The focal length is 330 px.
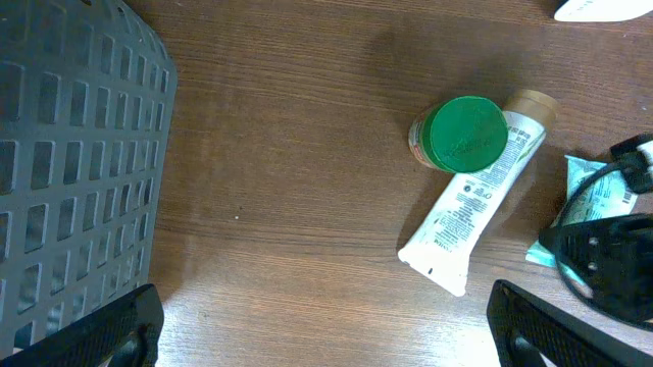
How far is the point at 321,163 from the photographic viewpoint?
0.364m

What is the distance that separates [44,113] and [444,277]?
1.120 feet

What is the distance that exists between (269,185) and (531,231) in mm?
296

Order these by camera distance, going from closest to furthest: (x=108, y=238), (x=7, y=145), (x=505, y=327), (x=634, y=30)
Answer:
1. (x=505, y=327)
2. (x=7, y=145)
3. (x=108, y=238)
4. (x=634, y=30)

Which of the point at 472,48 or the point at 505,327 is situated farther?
the point at 472,48

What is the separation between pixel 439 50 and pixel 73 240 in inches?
14.29

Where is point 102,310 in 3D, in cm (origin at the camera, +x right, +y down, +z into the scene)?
(-5.1, 2.9, 7.4)

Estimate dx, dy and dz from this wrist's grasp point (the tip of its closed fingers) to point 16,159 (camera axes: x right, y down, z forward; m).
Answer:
(-0.152, -0.046, 0.065)

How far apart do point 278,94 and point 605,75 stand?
0.350 metres

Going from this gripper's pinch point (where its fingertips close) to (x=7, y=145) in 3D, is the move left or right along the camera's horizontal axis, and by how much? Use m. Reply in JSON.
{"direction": "left", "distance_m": 0.150}

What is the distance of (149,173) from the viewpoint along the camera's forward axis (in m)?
0.327

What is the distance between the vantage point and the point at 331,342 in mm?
386

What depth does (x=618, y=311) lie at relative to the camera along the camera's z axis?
0.232m

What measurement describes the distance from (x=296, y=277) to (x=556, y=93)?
0.349 metres

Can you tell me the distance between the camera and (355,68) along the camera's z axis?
1.159 feet

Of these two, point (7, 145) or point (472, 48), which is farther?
point (472, 48)

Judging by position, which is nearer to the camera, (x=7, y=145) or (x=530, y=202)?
(x=7, y=145)

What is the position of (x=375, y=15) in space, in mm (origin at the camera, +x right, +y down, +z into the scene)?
(50, -178, 347)

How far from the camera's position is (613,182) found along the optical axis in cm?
31.3

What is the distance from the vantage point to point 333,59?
0.353 meters

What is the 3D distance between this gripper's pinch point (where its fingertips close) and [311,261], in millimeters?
287

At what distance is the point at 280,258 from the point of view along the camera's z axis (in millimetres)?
377

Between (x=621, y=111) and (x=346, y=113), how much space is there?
29.6cm

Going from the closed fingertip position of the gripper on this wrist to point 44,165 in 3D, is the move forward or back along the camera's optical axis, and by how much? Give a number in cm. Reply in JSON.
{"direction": "forward", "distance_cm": 8.4}

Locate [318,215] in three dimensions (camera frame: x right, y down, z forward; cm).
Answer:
(-1.1, 3.5, 37.1)

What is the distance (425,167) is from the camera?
36.3 centimetres

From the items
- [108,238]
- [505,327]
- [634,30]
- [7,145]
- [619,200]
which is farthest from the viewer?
[634,30]
